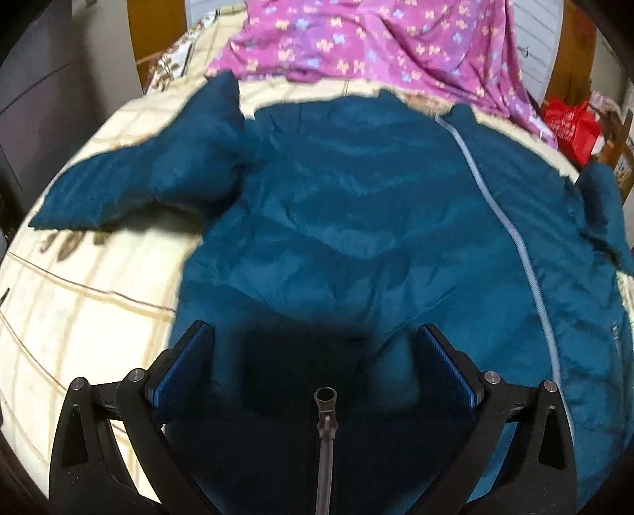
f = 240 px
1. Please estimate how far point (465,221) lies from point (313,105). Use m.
0.231
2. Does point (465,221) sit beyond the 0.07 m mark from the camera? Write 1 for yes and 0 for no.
1
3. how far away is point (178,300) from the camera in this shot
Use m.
0.126
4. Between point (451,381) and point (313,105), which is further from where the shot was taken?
point (313,105)
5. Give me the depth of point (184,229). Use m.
0.187
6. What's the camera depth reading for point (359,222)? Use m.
0.166
